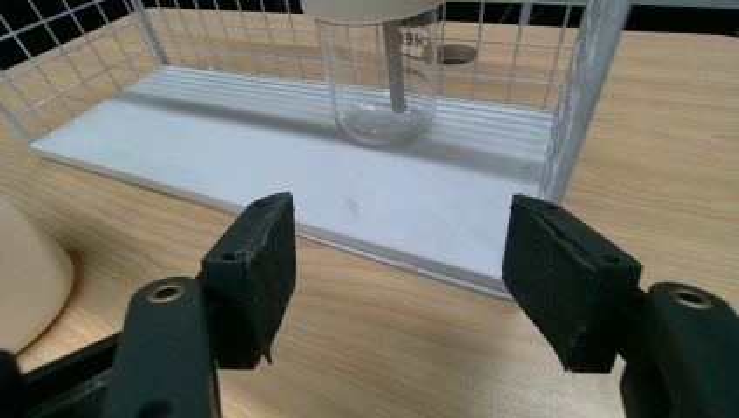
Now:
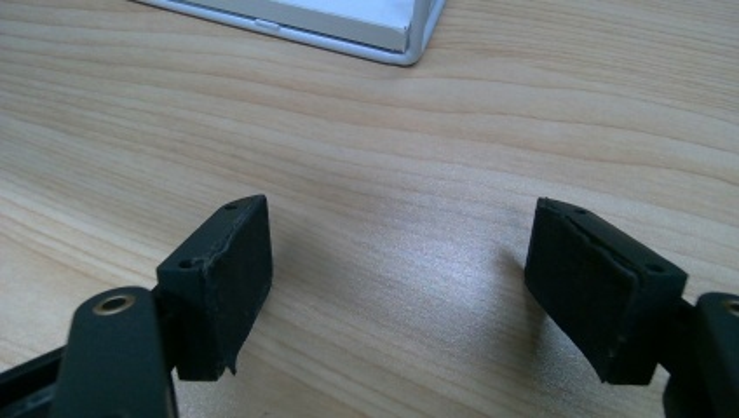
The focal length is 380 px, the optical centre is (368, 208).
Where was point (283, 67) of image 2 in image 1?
[421, 299]
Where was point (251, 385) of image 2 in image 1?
out of view
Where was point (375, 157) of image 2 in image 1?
[504, 389]
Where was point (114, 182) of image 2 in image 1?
[308, 400]
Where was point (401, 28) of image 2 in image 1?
hidden
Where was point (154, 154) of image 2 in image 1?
[335, 376]
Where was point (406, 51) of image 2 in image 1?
hidden
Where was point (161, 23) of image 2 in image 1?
[327, 257]
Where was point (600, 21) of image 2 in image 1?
[675, 256]
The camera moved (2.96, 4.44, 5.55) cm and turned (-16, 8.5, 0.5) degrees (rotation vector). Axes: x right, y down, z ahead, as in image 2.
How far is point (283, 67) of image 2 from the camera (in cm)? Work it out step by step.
Same point in image 1: (421, 299)
Lens distortion: small
Without the rotation = (421, 299) rotated by (16, -8.5, -0.5) degrees = (364, 190)
Parallax in y = 190 − 67 = 123 px
Pixels from centre = 190 − 208 = -18 px
Depth = (focal length × move down − pixels from centre × move ahead) ÷ parallax = (380 × 4.44 − (-18) × 5.55) ÷ 123 = (1687.2 − (-99.9)) ÷ 123 = 1787.1 ÷ 123 = 14.5 cm
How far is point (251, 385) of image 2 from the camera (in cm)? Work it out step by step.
Same point in image 1: out of view, so can't triangulate
Depth by eye ≈ 9.2 cm
